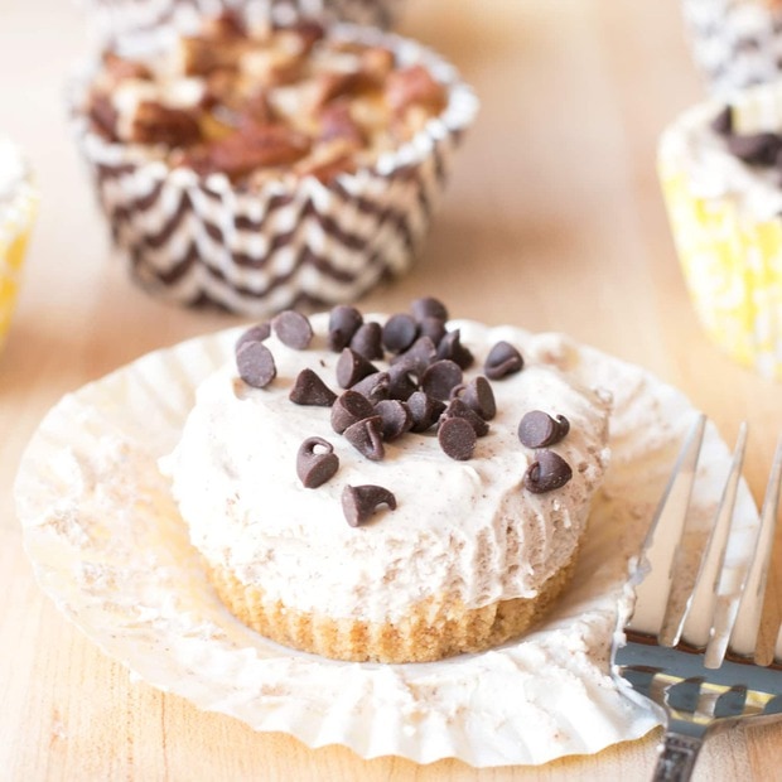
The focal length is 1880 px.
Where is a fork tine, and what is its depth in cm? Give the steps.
Pixel: (713, 570)
Endpoints: (705, 664), (743, 424)
Apparent size = √((743 - 705)² + (664 - 424)²) = 243 px
Physical size ≈ 3.7 cm
Distance = focal length × physical size / apparent size = 1880 × 3.7 / 243 = 28.6 cm
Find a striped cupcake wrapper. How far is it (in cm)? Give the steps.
Pixel: (279, 215)
Endpoints: (116, 241), (442, 184)
Apparent size = √((442 - 116)² + (241 - 184)²) = 331 px
Physical size ≈ 6.4 cm
Distance = focal length × physical size / apparent size = 1880 × 6.4 / 331 = 36.4 cm
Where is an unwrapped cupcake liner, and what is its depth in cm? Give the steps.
Pixel: (313, 695)
Endpoints: (25, 539), (737, 564)
Apparent size = √((737 - 25)² + (564 - 539)²) = 712 px
Physical size ≈ 10.9 cm
Distance = focal length × physical size / apparent size = 1880 × 10.9 / 712 = 28.8 cm
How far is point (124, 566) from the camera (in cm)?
29.5
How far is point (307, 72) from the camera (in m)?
0.41
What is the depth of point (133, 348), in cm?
37.1
